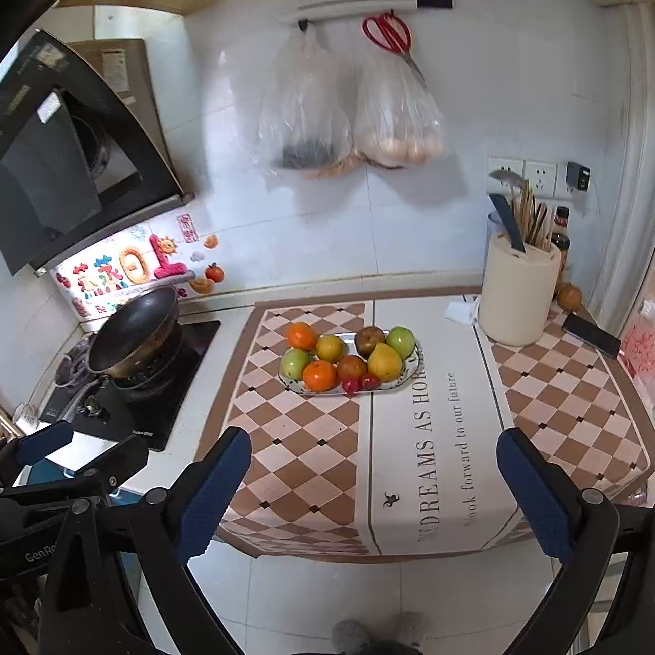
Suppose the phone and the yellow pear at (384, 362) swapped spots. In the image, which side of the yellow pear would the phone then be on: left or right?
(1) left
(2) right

(1) left

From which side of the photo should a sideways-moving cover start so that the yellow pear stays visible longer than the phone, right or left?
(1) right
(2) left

(1) right

